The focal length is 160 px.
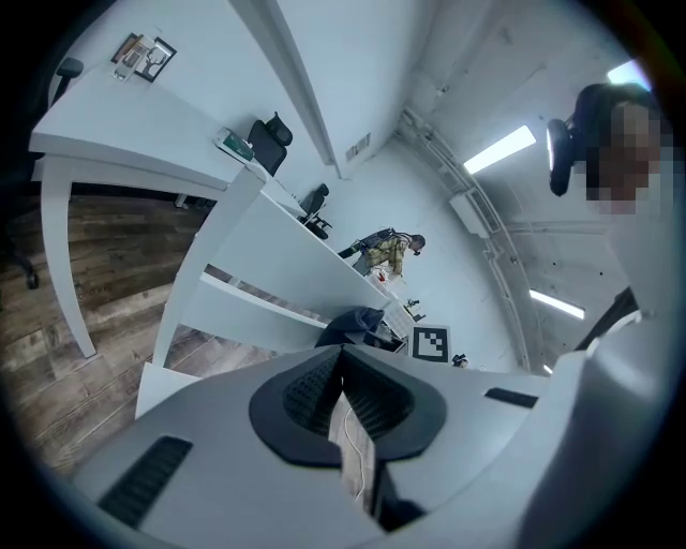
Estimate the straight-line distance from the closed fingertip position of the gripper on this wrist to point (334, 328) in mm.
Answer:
179

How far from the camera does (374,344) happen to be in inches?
9.98

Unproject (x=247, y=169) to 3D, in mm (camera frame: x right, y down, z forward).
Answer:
(-83, -89, 116)

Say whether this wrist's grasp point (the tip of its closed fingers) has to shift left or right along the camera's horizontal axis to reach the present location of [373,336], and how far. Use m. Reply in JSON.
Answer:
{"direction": "right", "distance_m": 0.046}

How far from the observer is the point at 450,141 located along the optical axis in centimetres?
191.9

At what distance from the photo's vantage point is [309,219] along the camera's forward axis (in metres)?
2.613

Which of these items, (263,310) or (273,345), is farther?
(273,345)

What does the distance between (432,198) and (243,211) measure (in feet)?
12.127

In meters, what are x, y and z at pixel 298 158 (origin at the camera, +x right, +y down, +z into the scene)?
(-0.544, -1.440, 1.769)

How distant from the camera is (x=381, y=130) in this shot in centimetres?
221.3

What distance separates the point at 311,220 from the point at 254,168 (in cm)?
281.6

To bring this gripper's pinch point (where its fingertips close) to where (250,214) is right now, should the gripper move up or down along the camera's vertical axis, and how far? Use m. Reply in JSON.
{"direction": "up", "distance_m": 0.109}

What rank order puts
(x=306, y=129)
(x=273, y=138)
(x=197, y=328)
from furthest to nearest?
(x=306, y=129), (x=273, y=138), (x=197, y=328)

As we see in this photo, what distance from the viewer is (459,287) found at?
3165mm

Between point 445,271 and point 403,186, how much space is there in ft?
6.632

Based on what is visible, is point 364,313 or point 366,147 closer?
point 364,313

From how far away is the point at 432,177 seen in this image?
2819mm

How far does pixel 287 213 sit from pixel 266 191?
489 mm

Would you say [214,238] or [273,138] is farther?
[273,138]

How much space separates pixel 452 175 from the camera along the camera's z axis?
7.627ft

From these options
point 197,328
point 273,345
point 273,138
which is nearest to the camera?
point 197,328

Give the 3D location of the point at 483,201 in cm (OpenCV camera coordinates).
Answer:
(240.5, -119.1, 207.2)

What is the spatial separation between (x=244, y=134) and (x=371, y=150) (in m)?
2.524

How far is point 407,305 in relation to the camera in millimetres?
2056

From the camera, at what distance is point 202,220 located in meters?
1.136

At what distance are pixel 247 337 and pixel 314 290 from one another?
0.140 metres

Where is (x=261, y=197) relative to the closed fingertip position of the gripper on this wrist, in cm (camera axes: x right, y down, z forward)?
(-8.5, -12.4, 2.8)
